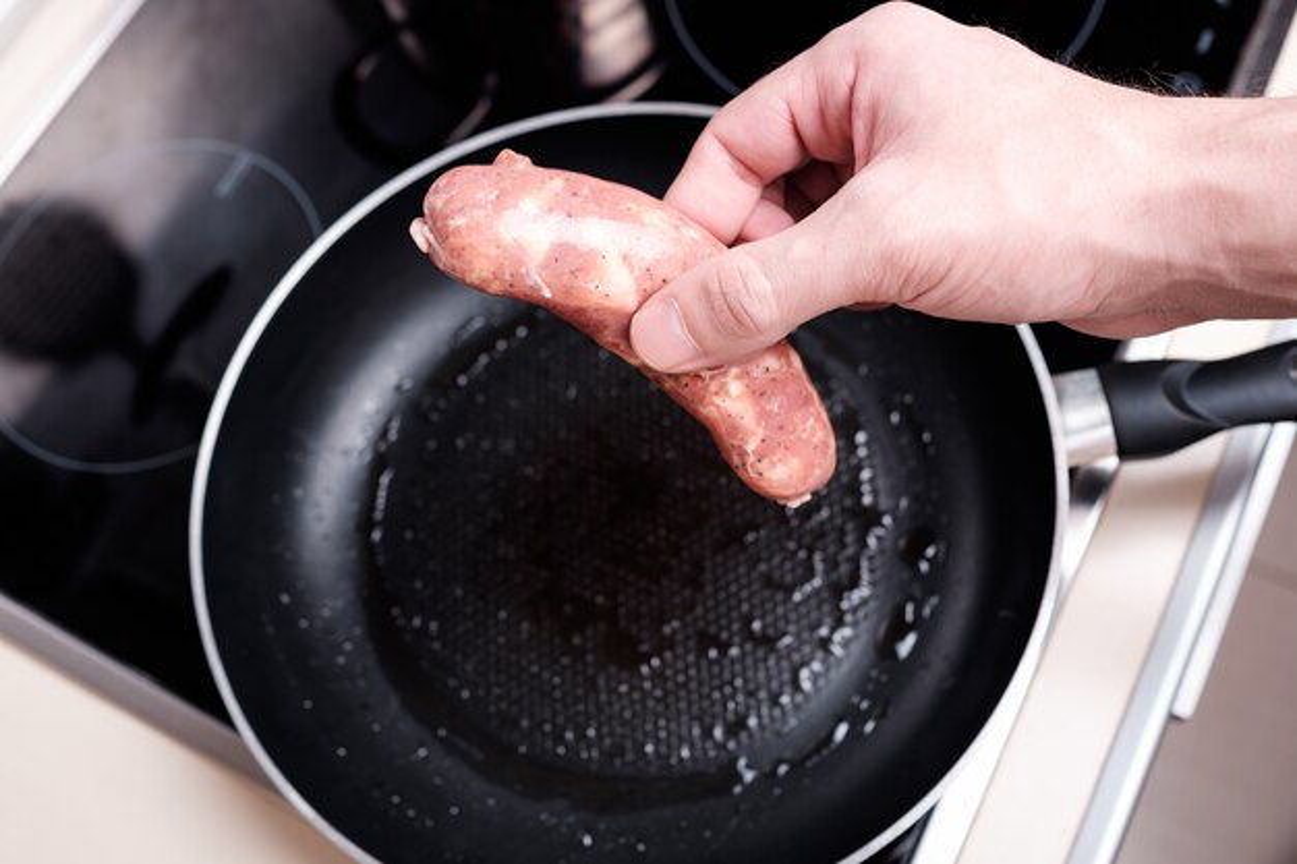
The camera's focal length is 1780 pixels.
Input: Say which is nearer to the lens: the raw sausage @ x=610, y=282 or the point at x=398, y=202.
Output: The raw sausage @ x=610, y=282.
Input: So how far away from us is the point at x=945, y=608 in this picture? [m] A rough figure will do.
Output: Approximately 0.49m.
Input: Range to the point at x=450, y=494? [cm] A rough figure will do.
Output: Approximately 52cm.
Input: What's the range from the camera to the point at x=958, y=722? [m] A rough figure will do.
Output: Approximately 0.47m.
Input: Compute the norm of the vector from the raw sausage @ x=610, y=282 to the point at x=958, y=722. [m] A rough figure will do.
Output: Approximately 0.15m.
